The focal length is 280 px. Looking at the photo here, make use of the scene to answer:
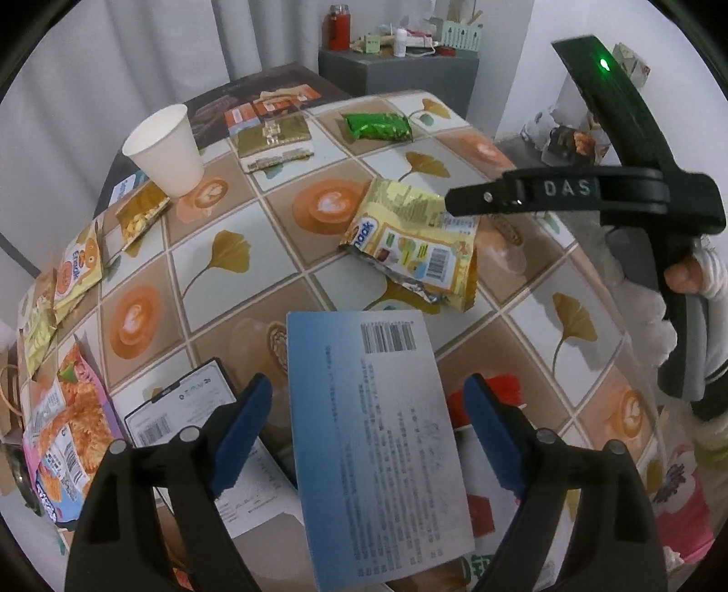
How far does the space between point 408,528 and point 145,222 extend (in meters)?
0.310

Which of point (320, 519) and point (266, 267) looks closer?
point (320, 519)

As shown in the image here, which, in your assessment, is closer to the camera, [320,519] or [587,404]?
[320,519]

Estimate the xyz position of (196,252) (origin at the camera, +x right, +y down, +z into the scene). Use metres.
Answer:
(-0.141, -0.047, 0.206)

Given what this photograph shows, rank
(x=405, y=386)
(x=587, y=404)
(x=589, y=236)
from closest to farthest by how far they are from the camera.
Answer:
(x=405, y=386)
(x=587, y=404)
(x=589, y=236)

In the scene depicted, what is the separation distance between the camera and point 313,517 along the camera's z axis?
8.5cm

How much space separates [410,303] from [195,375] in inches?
5.56

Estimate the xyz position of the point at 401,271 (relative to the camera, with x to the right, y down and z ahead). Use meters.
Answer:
(0.025, -0.023, 0.177)

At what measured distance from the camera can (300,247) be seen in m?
0.206

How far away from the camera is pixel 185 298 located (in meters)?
0.188

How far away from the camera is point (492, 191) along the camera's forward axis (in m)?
0.131

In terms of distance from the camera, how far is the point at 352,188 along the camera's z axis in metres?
0.232

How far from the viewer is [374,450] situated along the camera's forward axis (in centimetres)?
10.5

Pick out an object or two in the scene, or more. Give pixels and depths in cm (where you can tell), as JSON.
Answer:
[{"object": "red-capped bottle", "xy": [496, 392]}, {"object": "blue box", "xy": [378, 437], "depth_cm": 10.8}]

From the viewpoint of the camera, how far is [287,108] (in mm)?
401

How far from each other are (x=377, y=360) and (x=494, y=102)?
4.405ft

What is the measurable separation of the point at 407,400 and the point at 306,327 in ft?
0.188

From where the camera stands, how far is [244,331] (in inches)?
7.01
